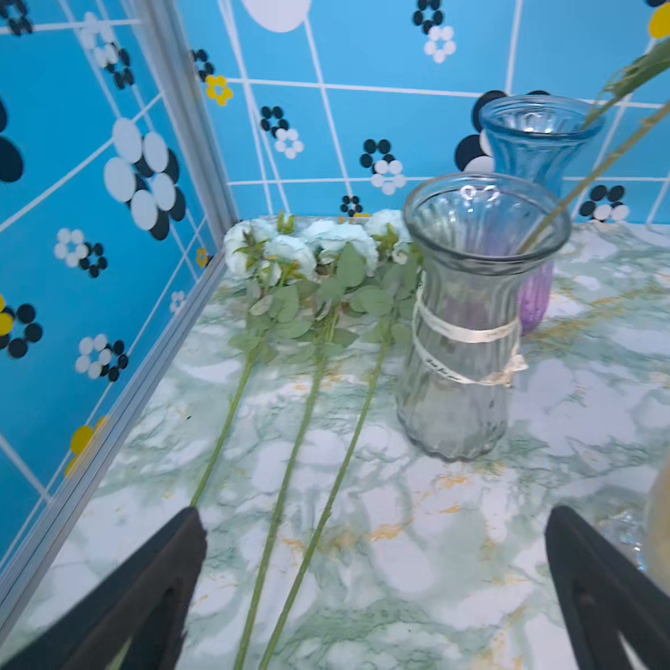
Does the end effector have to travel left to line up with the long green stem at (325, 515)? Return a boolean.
True

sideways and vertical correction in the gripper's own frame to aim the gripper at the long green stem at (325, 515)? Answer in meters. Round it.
Left by 0.03 meters and down by 0.18 meters.

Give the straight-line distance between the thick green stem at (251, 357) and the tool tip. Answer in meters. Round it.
0.37 meters.

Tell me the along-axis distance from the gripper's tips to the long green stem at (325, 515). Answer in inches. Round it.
5 inches.

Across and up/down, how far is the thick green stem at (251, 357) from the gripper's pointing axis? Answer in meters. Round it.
Left by 0.14 meters and down by 0.15 meters.

